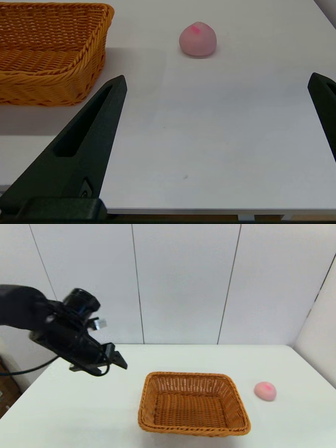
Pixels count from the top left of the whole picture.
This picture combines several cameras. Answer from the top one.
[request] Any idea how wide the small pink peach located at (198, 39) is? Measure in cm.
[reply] 6.5
